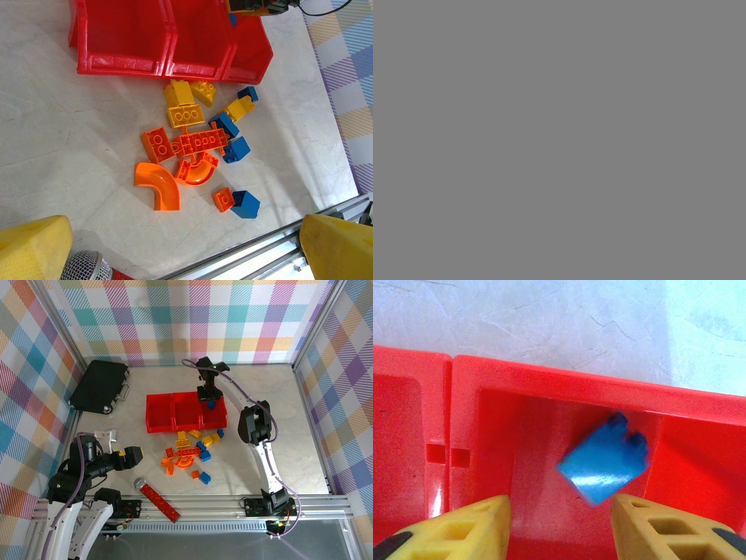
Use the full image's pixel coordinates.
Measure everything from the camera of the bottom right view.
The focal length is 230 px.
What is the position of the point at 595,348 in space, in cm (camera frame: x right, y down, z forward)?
(2.5, -4.6, 14.6)

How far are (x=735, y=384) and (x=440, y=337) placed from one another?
0.197 meters

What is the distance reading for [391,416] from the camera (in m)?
0.156

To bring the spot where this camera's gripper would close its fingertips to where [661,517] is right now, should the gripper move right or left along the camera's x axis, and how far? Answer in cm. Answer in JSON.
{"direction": "right", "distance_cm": 3.1}

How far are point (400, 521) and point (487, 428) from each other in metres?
0.146

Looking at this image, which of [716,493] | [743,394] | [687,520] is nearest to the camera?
[687,520]

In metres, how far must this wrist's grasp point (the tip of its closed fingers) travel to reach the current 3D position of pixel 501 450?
0.043

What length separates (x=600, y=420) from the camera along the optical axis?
0.507ft

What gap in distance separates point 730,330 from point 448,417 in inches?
6.72

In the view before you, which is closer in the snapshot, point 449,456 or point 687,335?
point 449,456

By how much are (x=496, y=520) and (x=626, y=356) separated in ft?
0.401

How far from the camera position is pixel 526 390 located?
2.92 inches

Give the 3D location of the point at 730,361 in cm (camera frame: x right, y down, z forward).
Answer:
(11.3, -3.9, 14.8)

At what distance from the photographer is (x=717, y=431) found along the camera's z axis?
10.0 cm

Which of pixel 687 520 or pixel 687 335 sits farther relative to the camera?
pixel 687 335

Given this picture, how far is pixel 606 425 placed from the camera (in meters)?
0.140

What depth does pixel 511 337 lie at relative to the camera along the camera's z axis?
0.147 metres

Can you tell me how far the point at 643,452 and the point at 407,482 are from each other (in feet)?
0.544

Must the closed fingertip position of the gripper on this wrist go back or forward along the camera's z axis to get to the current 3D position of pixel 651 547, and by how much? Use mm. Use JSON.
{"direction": "back", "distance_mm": 37}

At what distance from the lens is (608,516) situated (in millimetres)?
171

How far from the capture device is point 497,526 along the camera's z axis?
74 mm

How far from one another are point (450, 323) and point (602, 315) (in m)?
0.097

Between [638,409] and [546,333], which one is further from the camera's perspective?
[546,333]

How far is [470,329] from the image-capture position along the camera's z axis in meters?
0.146

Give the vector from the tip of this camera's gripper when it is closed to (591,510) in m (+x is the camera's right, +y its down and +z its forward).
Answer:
(0.024, 0.031, 0.077)

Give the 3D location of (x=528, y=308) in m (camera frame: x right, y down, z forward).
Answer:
(-0.018, -0.071, 0.143)

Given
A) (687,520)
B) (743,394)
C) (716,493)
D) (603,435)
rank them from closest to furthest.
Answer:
(687,520), (716,493), (603,435), (743,394)
